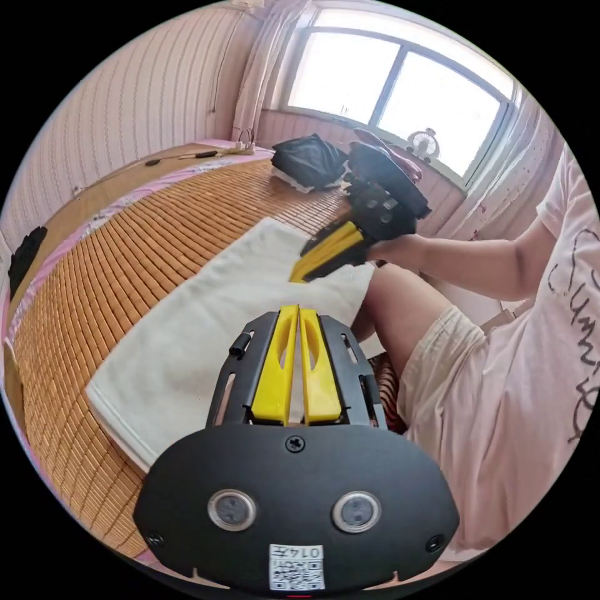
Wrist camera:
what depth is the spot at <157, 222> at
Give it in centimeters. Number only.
41.1

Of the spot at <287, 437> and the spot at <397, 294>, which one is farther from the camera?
spot at <397, 294>

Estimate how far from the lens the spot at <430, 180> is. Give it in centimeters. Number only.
105.1

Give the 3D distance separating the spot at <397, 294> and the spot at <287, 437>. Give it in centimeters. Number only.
43.0

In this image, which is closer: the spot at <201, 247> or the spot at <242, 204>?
spot at <201, 247>

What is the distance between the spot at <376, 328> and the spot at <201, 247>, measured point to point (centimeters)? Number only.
50.5

